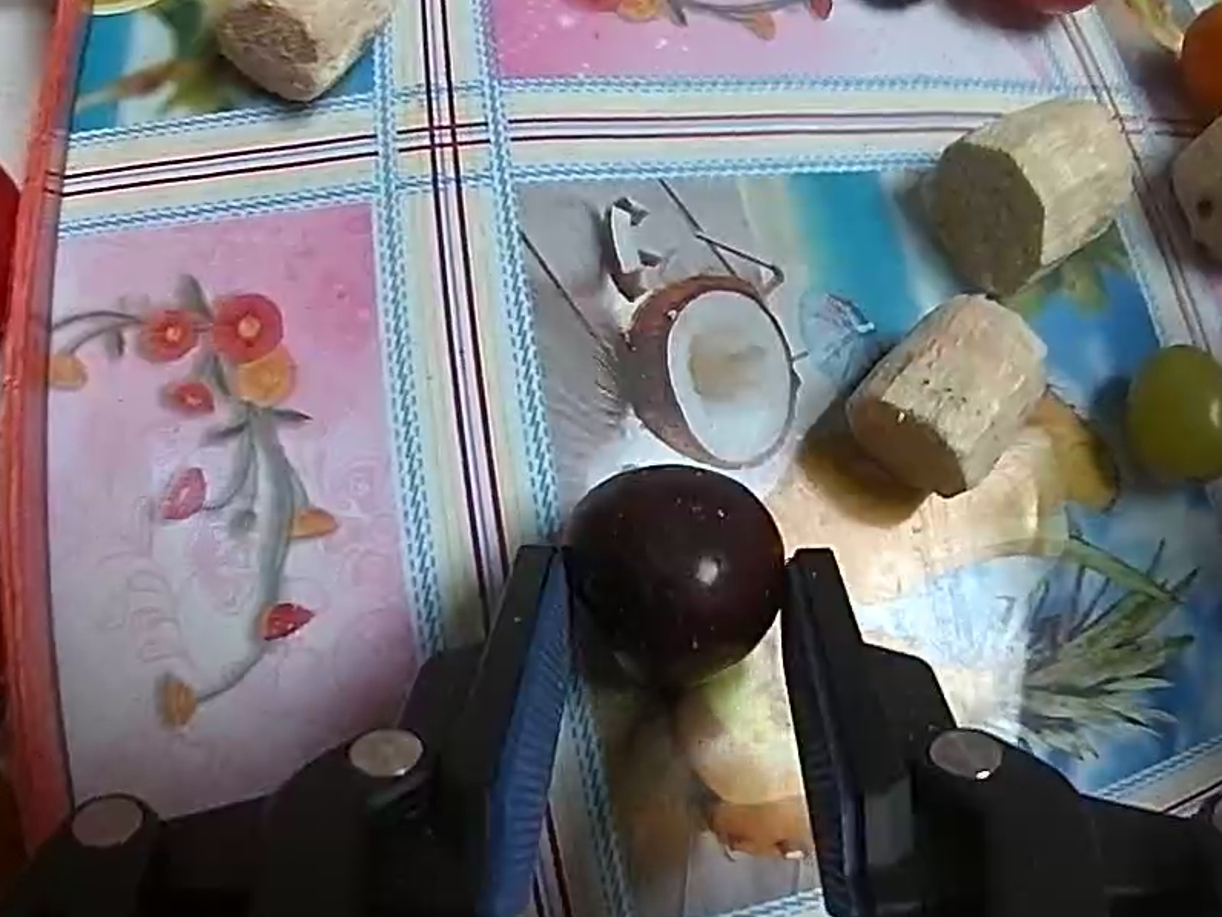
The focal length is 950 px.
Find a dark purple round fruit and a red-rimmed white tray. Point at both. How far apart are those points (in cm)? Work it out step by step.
Dark purple round fruit: pixel (677, 573), depth ≈ 10.8 cm
Red-rimmed white tray: pixel (49, 149), depth ≈ 11.7 cm
Gap across the image ≈ 10.9 cm
Depth gap = 11.7 − 10.8 = 0.9 cm
Distance = √(gap across the image² + depth gap²) = √(10.9² + 0.9²) = 10.9 cm
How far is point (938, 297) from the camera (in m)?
0.167
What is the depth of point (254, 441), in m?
0.133
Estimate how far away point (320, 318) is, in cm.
14.2
